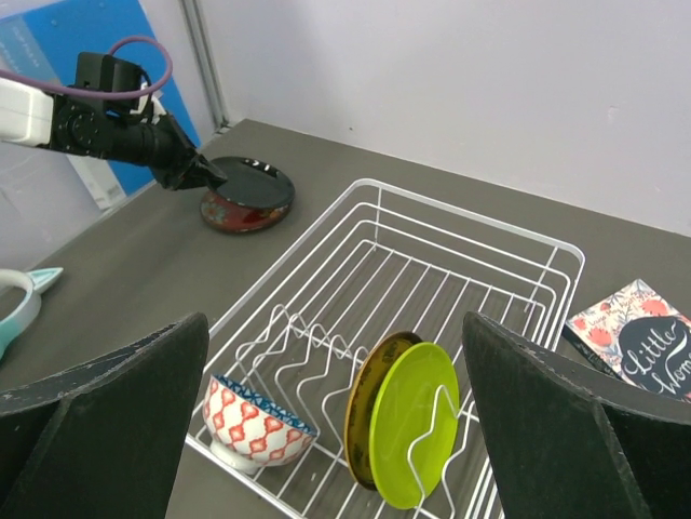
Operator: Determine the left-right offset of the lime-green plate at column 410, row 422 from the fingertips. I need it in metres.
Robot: Right 0.064 metres
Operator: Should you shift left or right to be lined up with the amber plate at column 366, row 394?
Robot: Right
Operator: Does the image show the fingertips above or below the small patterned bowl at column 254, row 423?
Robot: Above
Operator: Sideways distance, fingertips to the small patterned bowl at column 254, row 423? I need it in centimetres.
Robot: Left 7.2 centimetres
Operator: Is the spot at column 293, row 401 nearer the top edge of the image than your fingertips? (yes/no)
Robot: No
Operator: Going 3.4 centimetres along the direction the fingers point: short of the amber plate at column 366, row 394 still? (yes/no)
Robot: Yes
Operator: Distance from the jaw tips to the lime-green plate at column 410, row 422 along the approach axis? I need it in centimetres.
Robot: 5.7 centimetres
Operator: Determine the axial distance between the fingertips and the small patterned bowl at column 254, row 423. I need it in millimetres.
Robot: 44 millimetres
